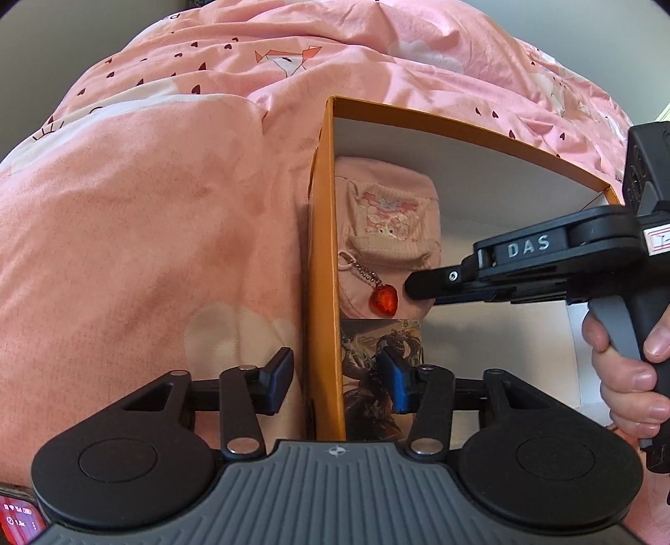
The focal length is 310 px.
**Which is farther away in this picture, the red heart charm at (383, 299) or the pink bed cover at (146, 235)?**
The red heart charm.

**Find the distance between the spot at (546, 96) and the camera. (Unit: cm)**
Approximately 44.1 cm.

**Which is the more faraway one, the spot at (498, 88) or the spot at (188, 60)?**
The spot at (498, 88).

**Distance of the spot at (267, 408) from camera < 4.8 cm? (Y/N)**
N.

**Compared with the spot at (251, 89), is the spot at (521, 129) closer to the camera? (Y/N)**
N.

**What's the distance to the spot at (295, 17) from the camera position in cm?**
Approximately 36.8 cm.

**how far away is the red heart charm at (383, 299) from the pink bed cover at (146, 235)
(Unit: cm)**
Approximately 13.9 cm.

